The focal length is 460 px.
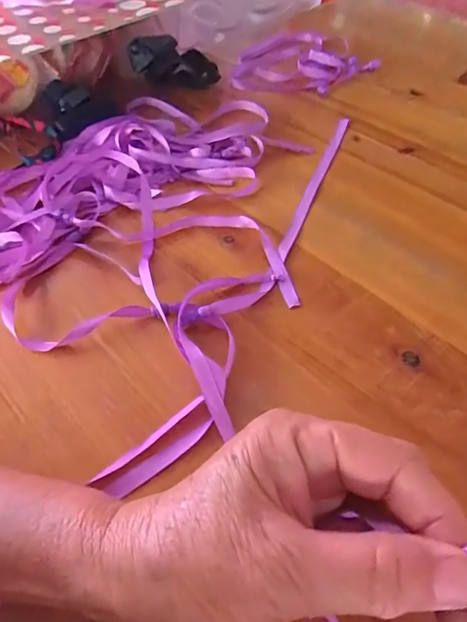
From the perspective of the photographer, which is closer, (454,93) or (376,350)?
(376,350)

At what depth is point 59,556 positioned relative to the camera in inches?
6.47

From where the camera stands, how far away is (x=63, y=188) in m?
0.406

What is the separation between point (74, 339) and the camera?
31.2cm

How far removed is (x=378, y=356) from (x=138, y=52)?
18.12 inches

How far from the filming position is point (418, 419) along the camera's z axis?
26.8cm

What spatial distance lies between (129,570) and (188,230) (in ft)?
0.907

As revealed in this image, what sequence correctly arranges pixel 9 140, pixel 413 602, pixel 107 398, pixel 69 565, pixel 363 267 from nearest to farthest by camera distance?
pixel 413 602 < pixel 69 565 < pixel 107 398 < pixel 363 267 < pixel 9 140

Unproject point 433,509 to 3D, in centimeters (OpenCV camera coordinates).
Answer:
(6.4, 6.4, 14.8)

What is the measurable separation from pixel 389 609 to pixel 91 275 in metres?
0.302

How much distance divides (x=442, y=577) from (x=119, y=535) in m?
0.103

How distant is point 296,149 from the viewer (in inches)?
17.57

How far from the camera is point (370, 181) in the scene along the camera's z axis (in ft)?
1.339

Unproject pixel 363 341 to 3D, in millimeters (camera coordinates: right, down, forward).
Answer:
(86, 20, 303)

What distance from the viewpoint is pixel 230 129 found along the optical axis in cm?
44.8

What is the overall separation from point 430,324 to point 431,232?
0.093 m

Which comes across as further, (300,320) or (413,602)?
(300,320)

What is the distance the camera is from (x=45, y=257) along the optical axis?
0.365 m

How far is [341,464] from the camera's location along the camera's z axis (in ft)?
0.506

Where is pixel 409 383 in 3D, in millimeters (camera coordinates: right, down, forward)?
(109, 45, 283)

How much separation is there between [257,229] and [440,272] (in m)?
0.142

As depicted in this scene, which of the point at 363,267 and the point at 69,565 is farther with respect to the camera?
the point at 363,267

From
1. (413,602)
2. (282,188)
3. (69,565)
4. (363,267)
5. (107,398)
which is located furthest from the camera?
(282,188)
